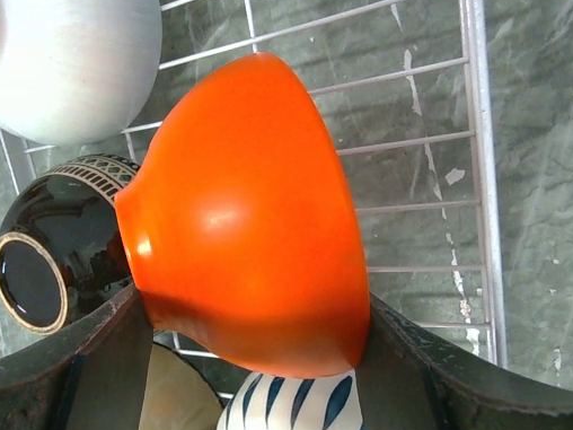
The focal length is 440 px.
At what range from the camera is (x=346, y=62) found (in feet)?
0.75

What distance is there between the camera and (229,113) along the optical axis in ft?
0.38

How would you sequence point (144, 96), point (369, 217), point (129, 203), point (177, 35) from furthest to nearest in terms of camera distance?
point (177, 35) > point (369, 217) > point (144, 96) > point (129, 203)

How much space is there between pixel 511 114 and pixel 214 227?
0.520 feet

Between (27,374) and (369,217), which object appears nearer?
(27,374)

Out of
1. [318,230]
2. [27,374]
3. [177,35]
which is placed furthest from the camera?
[177,35]

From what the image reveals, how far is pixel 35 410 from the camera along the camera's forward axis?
6.4cm

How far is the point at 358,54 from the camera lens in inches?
8.84

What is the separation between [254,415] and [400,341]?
12.3 centimetres

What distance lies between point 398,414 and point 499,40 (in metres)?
0.17

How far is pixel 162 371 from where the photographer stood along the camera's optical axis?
0.24 m

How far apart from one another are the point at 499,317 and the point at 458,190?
0.07 m

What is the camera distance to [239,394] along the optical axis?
213 millimetres

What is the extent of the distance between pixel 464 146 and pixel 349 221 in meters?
0.13

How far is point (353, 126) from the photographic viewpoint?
0.23 m

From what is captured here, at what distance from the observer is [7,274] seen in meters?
0.21

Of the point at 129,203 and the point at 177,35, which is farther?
the point at 177,35

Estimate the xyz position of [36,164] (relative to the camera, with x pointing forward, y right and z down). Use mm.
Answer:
(333, -194, -40)

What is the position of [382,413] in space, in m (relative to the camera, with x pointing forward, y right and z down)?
(0.106, 0.024, 0.048)

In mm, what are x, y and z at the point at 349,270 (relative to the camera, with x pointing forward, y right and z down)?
(108, 15, 14)

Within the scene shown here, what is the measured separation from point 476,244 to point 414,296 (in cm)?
4.2

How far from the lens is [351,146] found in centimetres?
23.6
